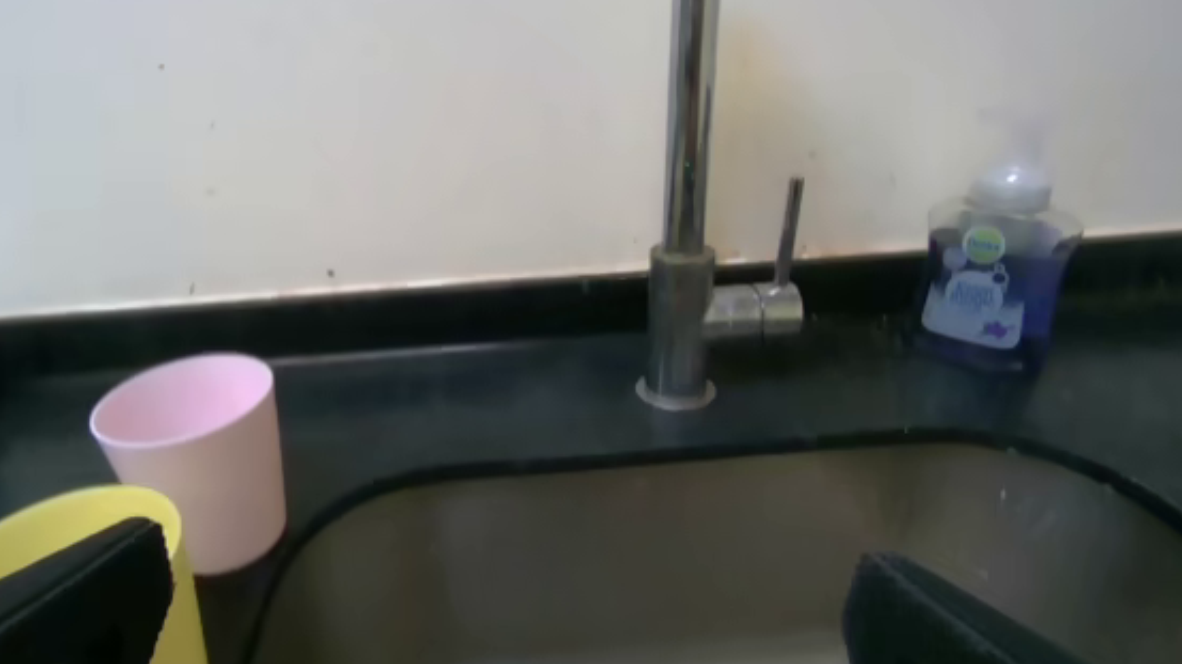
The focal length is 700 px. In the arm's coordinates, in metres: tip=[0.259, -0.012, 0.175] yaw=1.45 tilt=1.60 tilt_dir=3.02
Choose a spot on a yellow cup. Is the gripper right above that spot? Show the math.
Yellow cup: at (75, 513)
Where the gripper would land: below the image
Gap right in the image ≈ -0.168 m
Gap up in the image ≈ 0.121 m
Image right, in the arm's axes = (cos(yaw), sin(yaw)) = (cos(1.45), sin(1.45)) = (0.121, 0.993)
Image up, in the arm's axes = (-sin(yaw), cos(yaw)) = (-0.993, 0.121)
Move = gap right · image right + gap up · image up = -0.168 · (0.121, 0.993) + 0.121 · (-0.993, 0.121) = (-0.140, -0.152) m
Target = tip + move = (0.259, -0.012) + (-0.140, -0.152) = (0.119, -0.164) m
Distance to move = √((-0.140)² + (-0.152)²) = 0.207 m
Lined up (within 0.02 m)? 0.207 ≥ 0.02, so no
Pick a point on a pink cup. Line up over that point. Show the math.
Pink cup: at (199, 438)
Where the gripper would land: below the image
Gap right in the image ≈ -0.138 m
Gap up in the image ≈ 0.163 m
Image right, in the arm's axes = (cos(yaw), sin(yaw)) = (cos(1.45), sin(1.45)) = (0.121, 0.993)
Image up, in the arm's axes = (-sin(yaw), cos(yaw)) = (-0.993, 0.121)
Move = gap right · image right + gap up · image up = -0.138 · (0.121, 0.993) + 0.163 · (-0.993, 0.121) = (-0.179, -0.117) m
Target = tip + move = (0.259, -0.012) + (-0.179, -0.117) = (0.080, -0.129) m
Distance to move = √((-0.179)² + (-0.117)²) = 0.214 m
Lined up already (within 0.02 m)? 0.214 ≥ 0.02, so no
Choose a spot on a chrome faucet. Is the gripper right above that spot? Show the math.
Chrome faucet: at (696, 312)
Where the gripper would land: below the image
Gap right in the image ≈ 0.097 m
Gap up in the image ≈ 0.305 m
Image right, in the arm's axes = (cos(yaw), sin(yaw)) = (cos(1.45), sin(1.45)) = (0.121, 0.993)
Image up, in the arm's axes = (-sin(yaw), cos(yaw)) = (-0.993, 0.121)
Move = gap right · image right + gap up · image up = 0.097 · (0.121, 0.993) + 0.305 · (-0.993, 0.121) = (-0.291, 0.133) m
Target = tip + move = (0.259, -0.012) + (-0.291, 0.133) = (-0.032, 0.121) m
Distance to move = √((-0.291)² + 0.133²) = 0.320 m
Lined up (within 0.02 m)? 0.320 ≥ 0.02, so no
